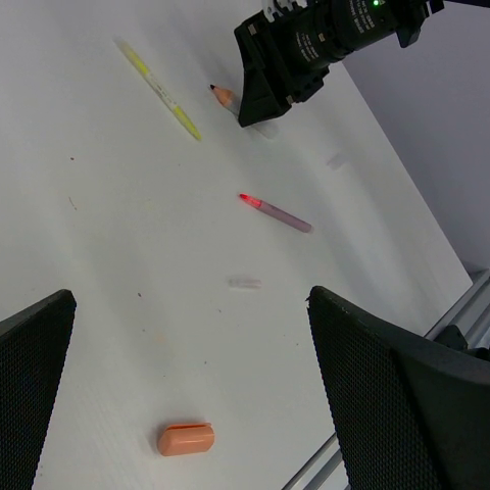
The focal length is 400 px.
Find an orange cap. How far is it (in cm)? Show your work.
Pixel: (187, 439)
Endpoints: (157, 442), (215, 435)
Apparent size = sqrt((215 - 157)**2 + (442 - 435)**2) = 58 px
Physical size ~ 4.5 cm
Distance = focal length * physical size / apparent size = 400 * 4.5 / 58 = 31.0 cm
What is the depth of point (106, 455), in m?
0.287
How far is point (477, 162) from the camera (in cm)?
65.7
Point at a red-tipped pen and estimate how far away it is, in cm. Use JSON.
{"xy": [275, 212], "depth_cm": 46.1}
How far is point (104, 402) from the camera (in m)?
0.299
